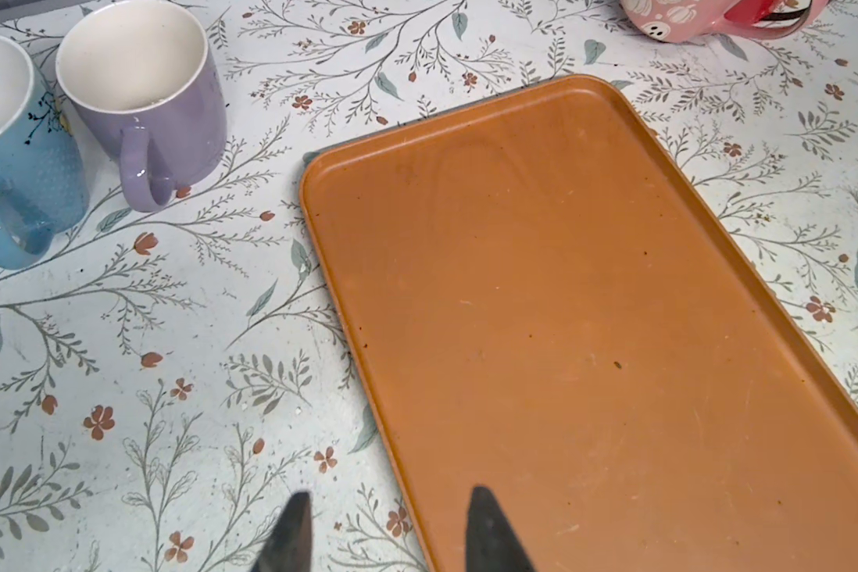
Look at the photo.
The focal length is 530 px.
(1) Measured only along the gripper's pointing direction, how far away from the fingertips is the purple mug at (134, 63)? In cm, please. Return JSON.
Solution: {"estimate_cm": 30.0}
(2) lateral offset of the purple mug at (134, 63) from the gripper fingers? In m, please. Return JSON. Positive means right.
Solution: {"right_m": -0.166}
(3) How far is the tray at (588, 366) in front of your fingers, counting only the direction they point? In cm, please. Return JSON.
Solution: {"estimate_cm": 19.0}
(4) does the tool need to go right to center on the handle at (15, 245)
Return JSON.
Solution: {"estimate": false}
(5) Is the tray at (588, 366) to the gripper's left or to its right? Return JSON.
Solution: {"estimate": "right"}
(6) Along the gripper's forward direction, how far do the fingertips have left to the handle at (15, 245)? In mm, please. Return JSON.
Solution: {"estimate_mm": 171}
